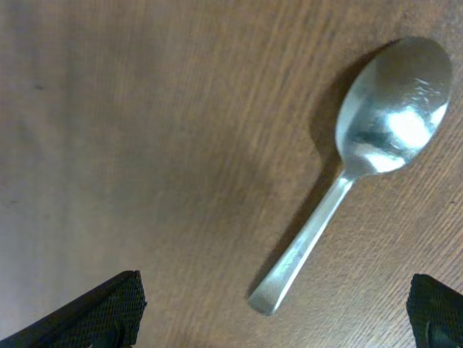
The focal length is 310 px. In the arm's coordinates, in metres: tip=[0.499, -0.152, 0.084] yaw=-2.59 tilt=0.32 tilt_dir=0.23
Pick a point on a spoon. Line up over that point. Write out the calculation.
Spoon: at (394, 105)
Where the gripper would land: (321, 187)
Offset right in the picture ≈ 0.033 m
Offset up in the picture ≈ 0.048 m
Picture right, in the arm's axes = (cos(yaw), sin(yaw)) = (cos(-2.59), sin(-2.59)) = (-0.852, -0.524)
Picture up, in the arm's axes = (-sin(yaw), cos(yaw)) = (0.524, -0.852)
Move = offset right × picture right + offset up × picture up = 0.033 × (-0.852, -0.524) + 0.048 × (0.524, -0.852) = (-0.003, -0.058) m
New position = tip + move = (0.499, -0.152) + (-0.003, -0.058) = (0.496, -0.210) m
Length of the move = √((-0.003)² + (-0.058)²) = 0.058 m
Lined up before the move (within 0.02 m)? 0.058 ≥ 0.02, so no
